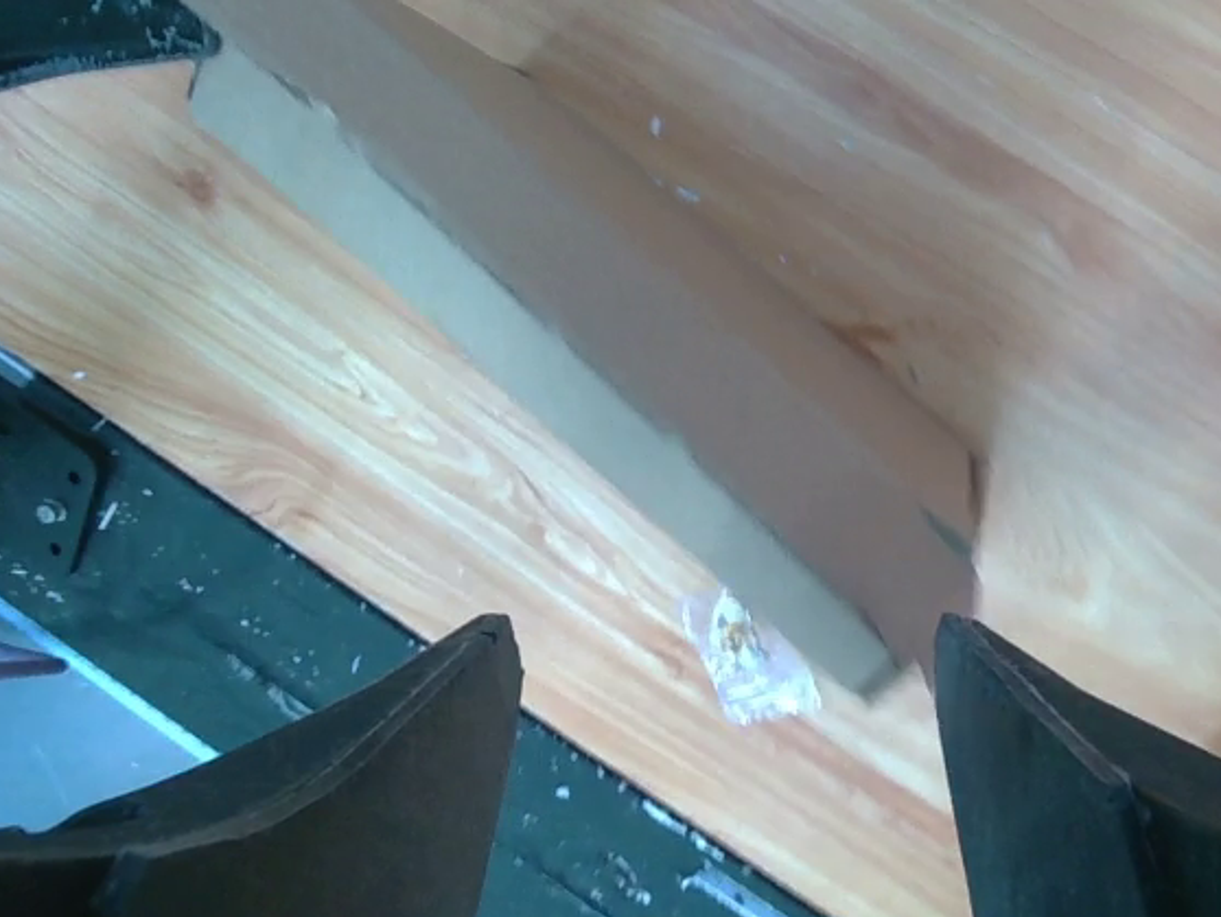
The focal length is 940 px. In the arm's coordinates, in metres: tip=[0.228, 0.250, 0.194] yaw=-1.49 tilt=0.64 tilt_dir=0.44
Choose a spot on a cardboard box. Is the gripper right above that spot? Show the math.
Cardboard box: pixel (764, 443)
Spot straight below the gripper: (749, 555)
Offset right in the image: about 0.002 m
Offset up in the image: about 0.021 m
Image right, in the arm's axes = (cos(yaw), sin(yaw)) = (cos(-1.49), sin(-1.49)) = (0.081, -0.997)
Image up, in the arm's axes = (-sin(yaw), cos(yaw)) = (0.997, 0.081)
Move = offset right * image right + offset up * image up = 0.002 * (0.081, -0.997) + 0.021 * (0.997, 0.081) = (0.021, 0.000) m
Goal = tip + move = (0.228, 0.250) + (0.021, 0.000) = (0.249, 0.250) m
Distance to move = sqrt(0.021^2 + 0.000^2) = 0.021 m
Lined up (within 0.02 m)? 0.021 >= 0.02, so no
